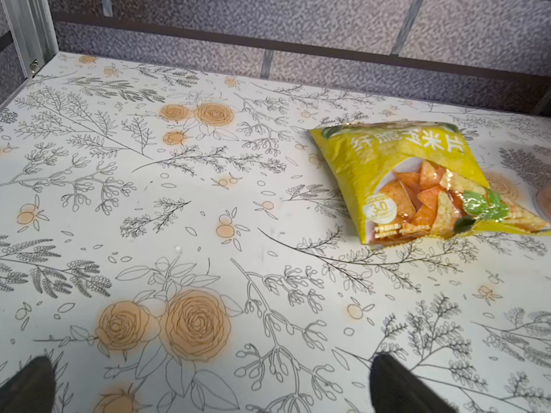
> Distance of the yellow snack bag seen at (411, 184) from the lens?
approximately 242 mm
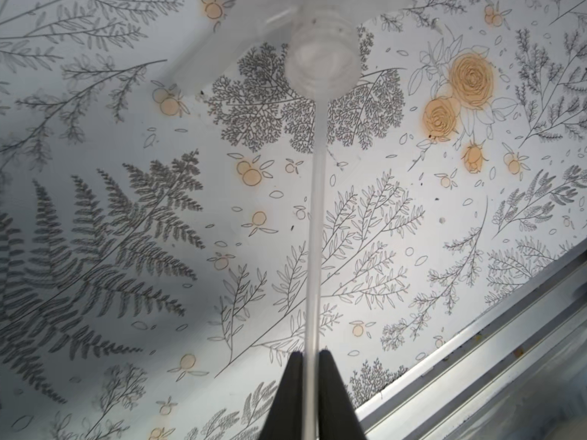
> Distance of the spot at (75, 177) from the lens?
approximately 144 mm
